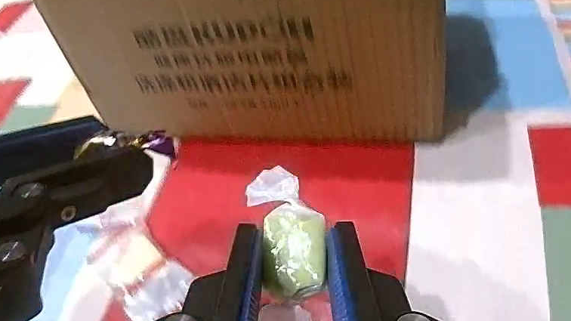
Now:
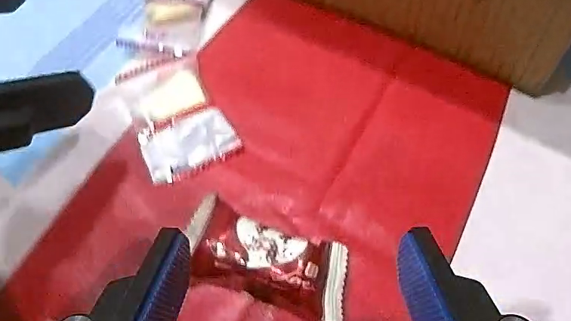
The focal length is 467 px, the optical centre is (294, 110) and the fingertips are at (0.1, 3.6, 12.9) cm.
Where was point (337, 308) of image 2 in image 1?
out of view
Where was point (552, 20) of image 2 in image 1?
[416, 79]
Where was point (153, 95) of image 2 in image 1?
[120, 265]
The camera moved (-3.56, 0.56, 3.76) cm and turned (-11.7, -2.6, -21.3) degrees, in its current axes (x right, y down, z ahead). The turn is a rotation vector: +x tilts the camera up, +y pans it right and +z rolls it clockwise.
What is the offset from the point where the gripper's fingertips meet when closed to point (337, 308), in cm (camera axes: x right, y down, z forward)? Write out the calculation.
Same point in image 1: out of view, so can't triangulate
Depth by eye ~ 16.1 cm
Right of the camera ~ 1.6 cm
Down from the camera ~ 7.3 cm
From the fingertips = (right, down, depth) - fingertips = (1.6, 7.3, 16.1) - (0.1, 3.6, 12.9) = (1.5, 3.7, 3.2) cm
Would the fingertips close on that exact spot? no
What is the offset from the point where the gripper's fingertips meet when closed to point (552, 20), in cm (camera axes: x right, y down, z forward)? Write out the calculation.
Same point in image 1: (416, 79)
Lens distortion: too large to triangulate
Depth by eye ~ 18.8 cm
Right of the camera ~ 11.9 cm
Down from the camera ~ -4.1 cm
From the fingertips = (right, down, depth) - fingertips = (11.9, -4.1, 18.8) - (0.1, 3.6, 12.9) = (11.8, -7.7, 5.9) cm
Would the fingertips close on that exact spot? no
